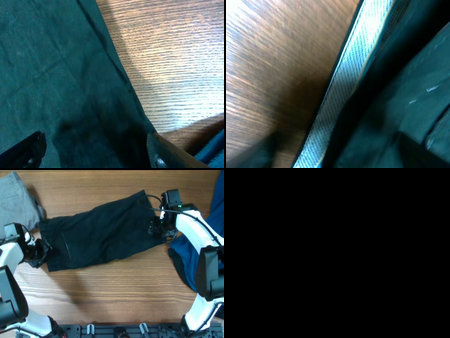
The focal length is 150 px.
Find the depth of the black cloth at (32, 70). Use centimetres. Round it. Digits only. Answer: 13
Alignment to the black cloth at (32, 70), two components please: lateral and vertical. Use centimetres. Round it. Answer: left by 6 / up by 3
